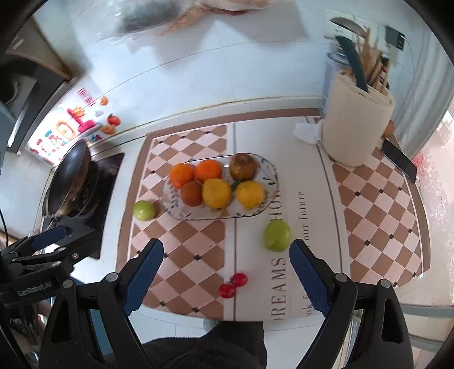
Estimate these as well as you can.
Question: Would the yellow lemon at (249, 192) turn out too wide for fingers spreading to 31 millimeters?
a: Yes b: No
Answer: a: Yes

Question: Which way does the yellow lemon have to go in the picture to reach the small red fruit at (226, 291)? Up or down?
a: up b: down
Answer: b: down

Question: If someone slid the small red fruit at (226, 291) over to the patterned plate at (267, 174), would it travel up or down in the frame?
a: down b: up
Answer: b: up

